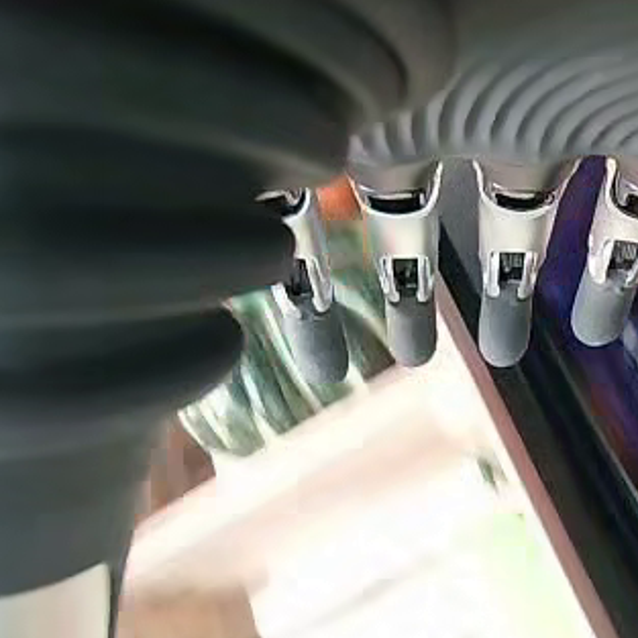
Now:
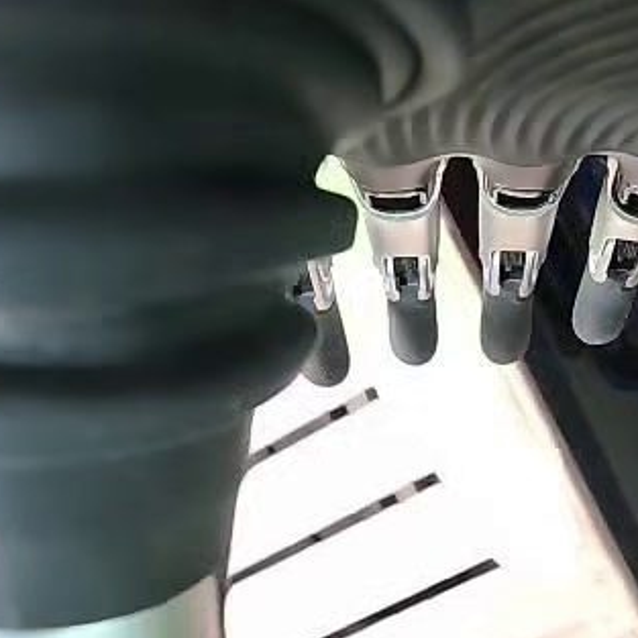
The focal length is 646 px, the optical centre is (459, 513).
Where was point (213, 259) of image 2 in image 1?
on the gripper
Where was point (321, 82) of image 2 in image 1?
on the gripper
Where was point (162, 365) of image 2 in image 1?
on the gripper
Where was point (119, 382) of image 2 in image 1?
on the gripper
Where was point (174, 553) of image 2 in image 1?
on the gripper
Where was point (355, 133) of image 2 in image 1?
on the gripper
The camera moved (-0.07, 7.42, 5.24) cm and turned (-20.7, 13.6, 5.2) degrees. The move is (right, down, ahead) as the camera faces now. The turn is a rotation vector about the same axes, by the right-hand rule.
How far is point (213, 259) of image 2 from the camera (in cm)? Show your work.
In image 1: it moves with the camera, so can't triangulate
Depth by eye ~ 5.2 cm
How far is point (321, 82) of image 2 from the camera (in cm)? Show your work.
In image 1: it moves with the camera, so can't triangulate
Depth by eye ~ 5.4 cm
